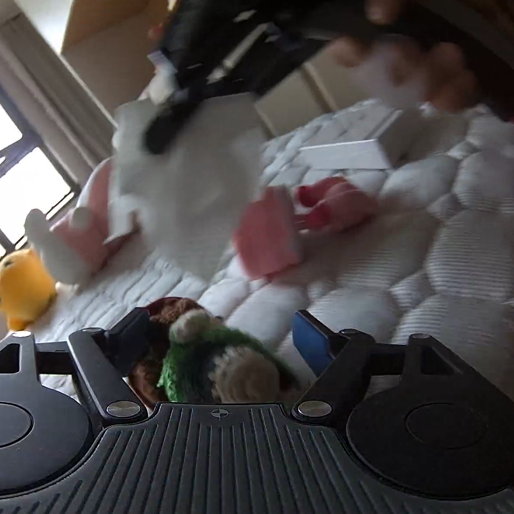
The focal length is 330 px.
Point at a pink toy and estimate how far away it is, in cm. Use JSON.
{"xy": [265, 238], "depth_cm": 23.1}
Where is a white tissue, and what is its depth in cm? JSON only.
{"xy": [188, 195], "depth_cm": 19.3}
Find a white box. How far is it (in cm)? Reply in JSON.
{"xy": [366, 139], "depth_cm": 26.2}
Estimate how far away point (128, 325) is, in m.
0.12
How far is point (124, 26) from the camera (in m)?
1.45
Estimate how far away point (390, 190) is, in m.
0.23
